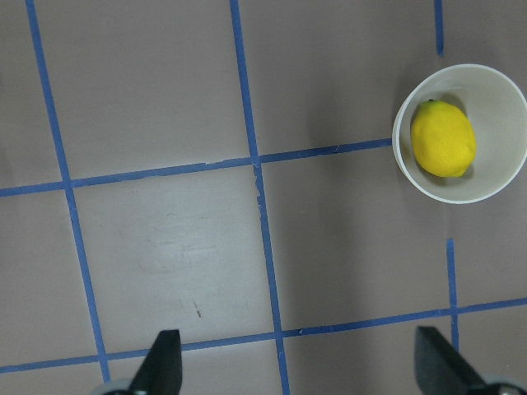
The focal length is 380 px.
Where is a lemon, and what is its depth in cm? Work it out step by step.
Pixel: (443, 140)
Endpoints: (443, 101), (443, 177)
Apparent span = 177 - 101 = 76 px
True span ~ 8.7 cm
Depth = focal length * true span / apparent span = 380 * 8.7 / 76 = 43.5 cm
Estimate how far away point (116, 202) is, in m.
0.49
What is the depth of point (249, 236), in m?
0.50
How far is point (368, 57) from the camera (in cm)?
46.7
